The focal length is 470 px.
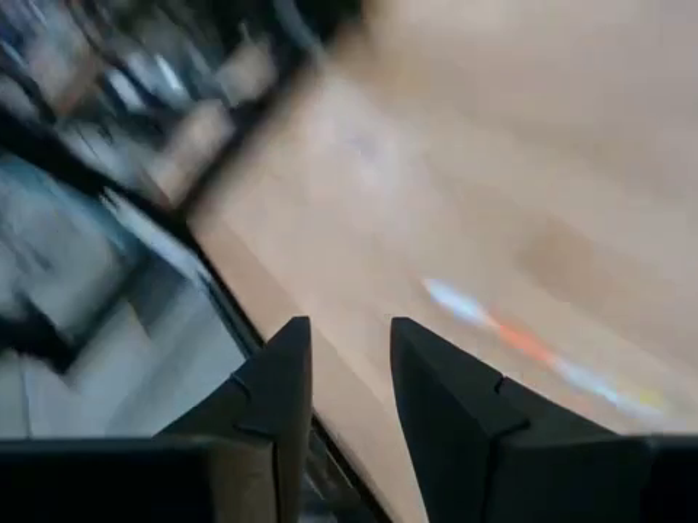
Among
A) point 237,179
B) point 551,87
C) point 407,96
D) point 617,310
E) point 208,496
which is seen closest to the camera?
point 208,496

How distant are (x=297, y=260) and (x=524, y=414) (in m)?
0.41

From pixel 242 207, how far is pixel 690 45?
1.412ft

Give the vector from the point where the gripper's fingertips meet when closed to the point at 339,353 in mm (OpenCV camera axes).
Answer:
(-10, 60, 288)

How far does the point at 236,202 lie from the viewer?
1.867ft

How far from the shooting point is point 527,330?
321 mm

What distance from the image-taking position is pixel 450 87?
1.454ft

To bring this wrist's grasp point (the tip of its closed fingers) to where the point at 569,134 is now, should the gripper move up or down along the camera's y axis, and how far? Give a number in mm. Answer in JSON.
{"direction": "up", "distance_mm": 112}

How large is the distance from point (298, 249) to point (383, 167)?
116 mm

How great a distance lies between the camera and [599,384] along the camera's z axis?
287 millimetres

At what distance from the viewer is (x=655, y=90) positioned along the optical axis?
13.26 inches

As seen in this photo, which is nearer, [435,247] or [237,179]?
[435,247]

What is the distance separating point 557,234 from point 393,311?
13.2 centimetres

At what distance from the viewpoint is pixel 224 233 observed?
559 millimetres

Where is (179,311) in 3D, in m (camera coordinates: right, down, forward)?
(-0.201, 0.059, 0.543)

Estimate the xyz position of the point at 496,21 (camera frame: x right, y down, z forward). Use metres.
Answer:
(0.135, -0.223, 0.444)

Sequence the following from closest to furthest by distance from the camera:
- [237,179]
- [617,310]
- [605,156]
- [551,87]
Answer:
[617,310]
[605,156]
[551,87]
[237,179]

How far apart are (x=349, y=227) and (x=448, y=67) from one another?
0.18 m

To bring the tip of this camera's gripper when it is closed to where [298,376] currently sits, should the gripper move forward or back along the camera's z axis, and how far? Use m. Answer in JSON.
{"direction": "back", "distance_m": 0.035}

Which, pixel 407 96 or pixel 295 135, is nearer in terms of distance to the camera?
pixel 407 96

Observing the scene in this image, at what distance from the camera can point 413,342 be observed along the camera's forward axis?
91 millimetres

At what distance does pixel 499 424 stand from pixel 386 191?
1.266 ft

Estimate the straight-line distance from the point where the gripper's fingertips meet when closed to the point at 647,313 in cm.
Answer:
24.8

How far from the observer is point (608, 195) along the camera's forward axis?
0.33 meters

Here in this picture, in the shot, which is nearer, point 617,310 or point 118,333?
point 617,310

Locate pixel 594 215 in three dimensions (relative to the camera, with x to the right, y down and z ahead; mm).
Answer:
(162, -31, 326)

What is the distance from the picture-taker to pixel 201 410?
0.06 meters
